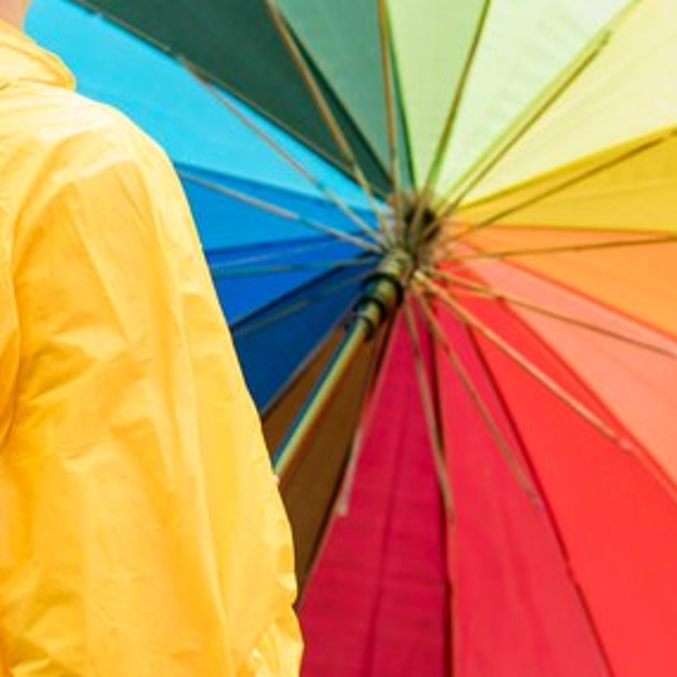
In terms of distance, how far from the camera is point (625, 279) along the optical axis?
113 inches

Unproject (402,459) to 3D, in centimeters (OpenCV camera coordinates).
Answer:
(8, 15, 295)

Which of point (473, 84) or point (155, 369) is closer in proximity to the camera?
point (155, 369)

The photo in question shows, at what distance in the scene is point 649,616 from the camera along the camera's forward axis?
302 centimetres

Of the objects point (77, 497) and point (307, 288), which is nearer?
point (77, 497)

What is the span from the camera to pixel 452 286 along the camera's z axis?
2.74 m

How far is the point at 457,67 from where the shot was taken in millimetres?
2747

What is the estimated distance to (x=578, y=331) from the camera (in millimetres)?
2866

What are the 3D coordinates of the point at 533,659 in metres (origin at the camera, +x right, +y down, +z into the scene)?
(0.25, 0.41, 3.02)

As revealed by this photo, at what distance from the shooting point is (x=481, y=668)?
3.03 metres

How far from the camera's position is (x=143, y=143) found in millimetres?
1706

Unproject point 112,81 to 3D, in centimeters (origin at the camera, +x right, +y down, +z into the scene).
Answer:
(-28, -31, 281)

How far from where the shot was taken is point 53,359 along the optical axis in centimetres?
163

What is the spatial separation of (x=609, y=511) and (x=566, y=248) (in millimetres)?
377

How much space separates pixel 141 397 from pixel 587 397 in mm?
1342

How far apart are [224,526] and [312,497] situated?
1172 mm

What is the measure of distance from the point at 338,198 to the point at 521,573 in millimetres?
595

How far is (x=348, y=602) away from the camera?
2976 millimetres

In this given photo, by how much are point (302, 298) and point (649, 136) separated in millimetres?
461

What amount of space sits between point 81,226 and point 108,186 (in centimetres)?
4

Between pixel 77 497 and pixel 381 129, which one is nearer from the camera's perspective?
pixel 77 497
